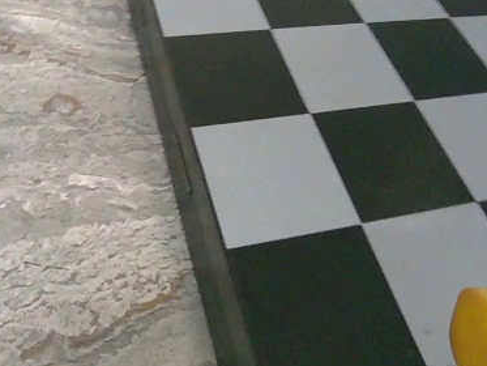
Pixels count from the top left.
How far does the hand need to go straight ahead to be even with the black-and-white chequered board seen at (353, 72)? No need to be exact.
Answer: Around 0.10 meters to go.
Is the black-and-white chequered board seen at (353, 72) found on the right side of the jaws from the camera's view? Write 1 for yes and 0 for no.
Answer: 1
